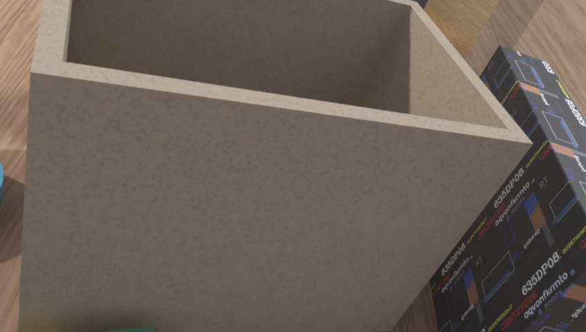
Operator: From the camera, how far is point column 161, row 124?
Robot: Approximately 28.7 cm.
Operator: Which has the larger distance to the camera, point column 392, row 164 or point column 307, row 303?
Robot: Point column 307, row 303.
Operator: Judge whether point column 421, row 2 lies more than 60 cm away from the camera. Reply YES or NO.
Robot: YES.
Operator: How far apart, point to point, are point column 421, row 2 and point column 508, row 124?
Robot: Approximately 114.6 cm.
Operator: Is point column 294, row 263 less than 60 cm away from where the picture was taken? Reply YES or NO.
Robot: YES.
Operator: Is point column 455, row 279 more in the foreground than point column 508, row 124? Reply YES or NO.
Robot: NO.
